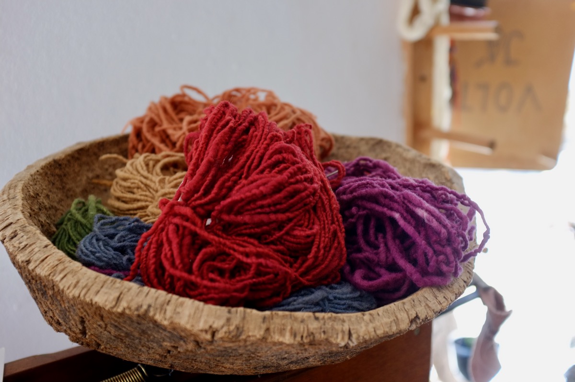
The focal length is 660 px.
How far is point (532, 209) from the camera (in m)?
1.307
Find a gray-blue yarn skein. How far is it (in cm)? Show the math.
Pixel: (328, 299)
Edges: (269, 309), (374, 298)
Apparent size = √((374 − 269)² + (309 − 298)²) = 106 px
Physical size ≈ 8.2 cm
Depth = focal length × physical size / apparent size = 660 × 8.2 / 106 = 51.1 cm
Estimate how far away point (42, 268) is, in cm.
46.0
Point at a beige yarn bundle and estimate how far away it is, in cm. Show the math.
Pixel: (144, 184)
Edges: (110, 207), (183, 155)
Apparent size = √((183 − 110)² + (207 − 155)²) = 90 px
Physical size ≈ 8.4 cm
Depth = focal length × physical size / apparent size = 660 × 8.4 / 90 = 61.6 cm
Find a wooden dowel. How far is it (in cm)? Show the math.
Pixel: (456, 137)
Edges: (417, 131), (494, 143)
Apparent size = √((494 − 417)² + (143 − 131)²) = 78 px
Physical size ≈ 14.1 cm
Depth = focal length × physical size / apparent size = 660 × 14.1 / 78 = 119.3 cm
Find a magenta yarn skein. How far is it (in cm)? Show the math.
Pixel: (402, 230)
Edges: (334, 190), (461, 263)
Apparent size = √((461 − 334)² + (263 − 190)²) = 146 px
Physical size ≈ 11.6 cm
Depth = focal length × physical size / apparent size = 660 × 11.6 / 146 = 52.4 cm
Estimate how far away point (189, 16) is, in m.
0.930
